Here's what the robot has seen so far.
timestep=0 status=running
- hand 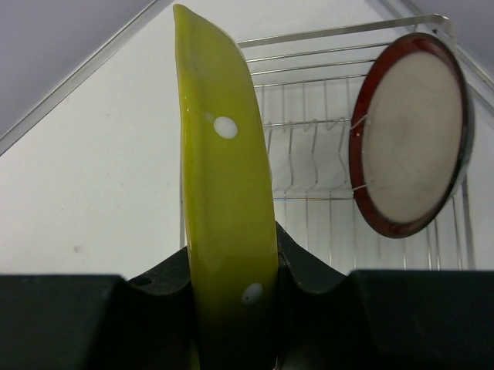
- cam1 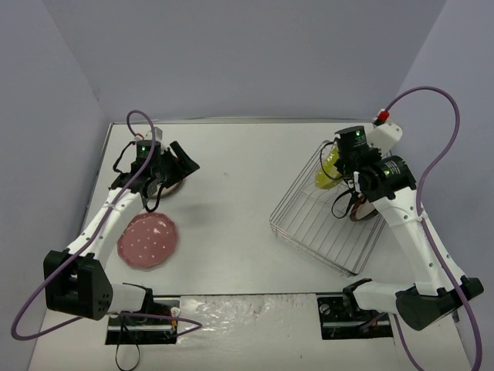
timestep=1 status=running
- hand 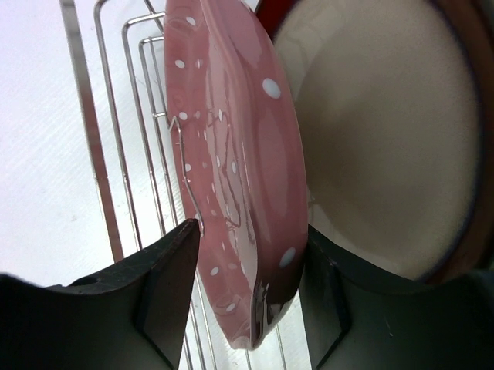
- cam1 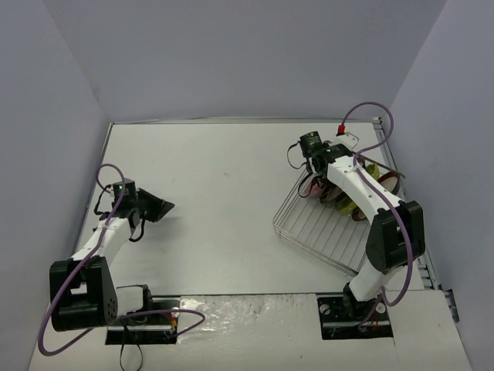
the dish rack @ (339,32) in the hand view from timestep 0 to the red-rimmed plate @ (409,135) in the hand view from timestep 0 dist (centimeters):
14.5
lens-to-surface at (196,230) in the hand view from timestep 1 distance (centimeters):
14.6
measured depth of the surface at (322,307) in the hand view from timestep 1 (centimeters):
9.2
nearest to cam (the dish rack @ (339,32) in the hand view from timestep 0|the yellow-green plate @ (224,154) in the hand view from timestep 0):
yellow-green plate
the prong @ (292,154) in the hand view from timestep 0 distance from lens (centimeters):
45.0
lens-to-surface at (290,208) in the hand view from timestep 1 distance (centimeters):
10.3
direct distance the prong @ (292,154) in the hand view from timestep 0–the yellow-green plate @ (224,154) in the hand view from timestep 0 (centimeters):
37.6
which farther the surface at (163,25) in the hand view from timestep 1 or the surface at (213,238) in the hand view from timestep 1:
surface at (213,238) in the hand view from timestep 1
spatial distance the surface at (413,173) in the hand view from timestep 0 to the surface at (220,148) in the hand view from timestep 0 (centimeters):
26.6
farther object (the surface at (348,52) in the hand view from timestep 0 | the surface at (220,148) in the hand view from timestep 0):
surface at (348,52) in the hand view from timestep 0
